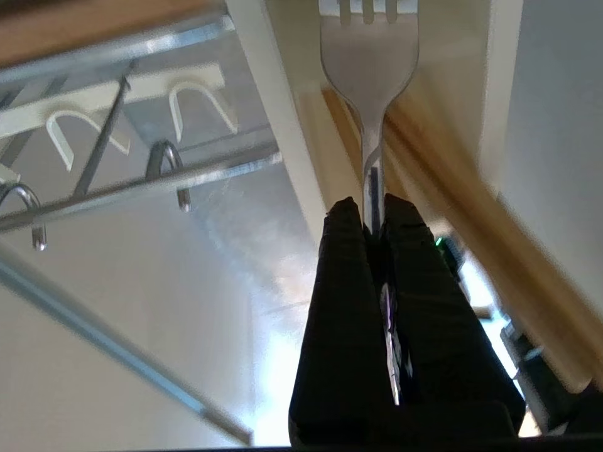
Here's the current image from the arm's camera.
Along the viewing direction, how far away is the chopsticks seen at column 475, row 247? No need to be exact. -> 150 millimeters.
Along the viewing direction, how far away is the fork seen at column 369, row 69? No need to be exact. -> 116 millimeters.
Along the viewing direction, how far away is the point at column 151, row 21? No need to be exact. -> 113 millimeters.
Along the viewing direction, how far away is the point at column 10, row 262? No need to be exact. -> 392 millimeters.
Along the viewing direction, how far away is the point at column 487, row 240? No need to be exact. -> 143 millimeters.
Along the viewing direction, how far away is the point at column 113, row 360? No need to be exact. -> 474 millimeters.
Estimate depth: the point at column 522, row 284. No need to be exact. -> 134 millimeters.
